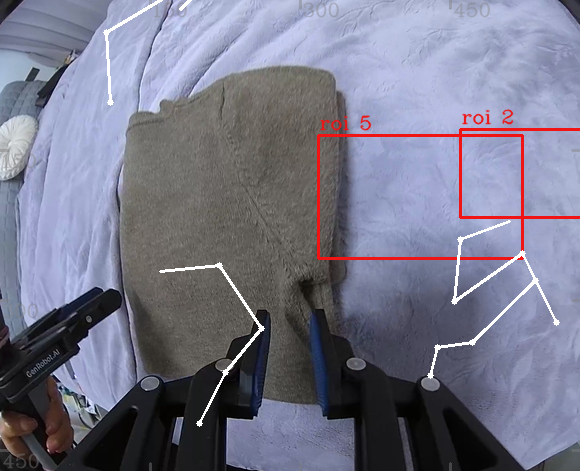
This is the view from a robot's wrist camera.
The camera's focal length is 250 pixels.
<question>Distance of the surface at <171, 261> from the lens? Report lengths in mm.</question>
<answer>181 millimetres</answer>
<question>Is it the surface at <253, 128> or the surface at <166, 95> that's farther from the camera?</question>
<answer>the surface at <166, 95></answer>
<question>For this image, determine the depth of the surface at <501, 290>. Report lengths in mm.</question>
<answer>116 millimetres</answer>
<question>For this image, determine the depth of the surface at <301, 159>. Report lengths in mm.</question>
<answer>154 millimetres</answer>
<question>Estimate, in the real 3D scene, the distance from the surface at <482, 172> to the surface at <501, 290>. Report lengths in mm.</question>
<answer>82 millimetres</answer>
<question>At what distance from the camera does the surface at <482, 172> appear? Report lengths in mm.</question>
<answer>133 millimetres</answer>
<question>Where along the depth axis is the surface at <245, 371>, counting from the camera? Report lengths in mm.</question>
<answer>69 millimetres</answer>
